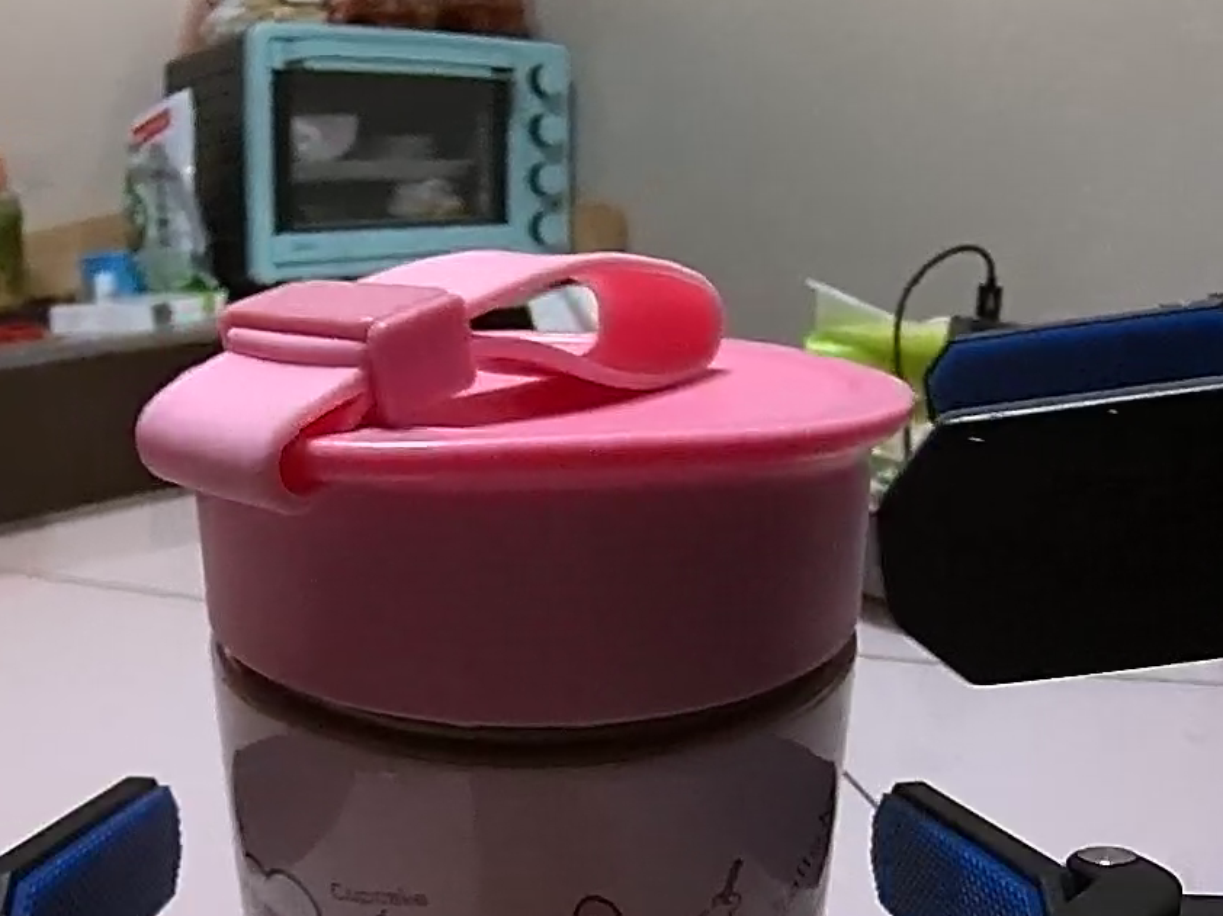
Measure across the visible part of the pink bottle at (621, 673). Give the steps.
True size ≈ 7.0 cm
Edges: (219, 671), (847, 675)
Size in pixels = √((847 − 219)² + (675 − 671)²) = 628 px
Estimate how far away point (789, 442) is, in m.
0.10
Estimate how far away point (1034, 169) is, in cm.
89.8
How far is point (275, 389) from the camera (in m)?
0.10
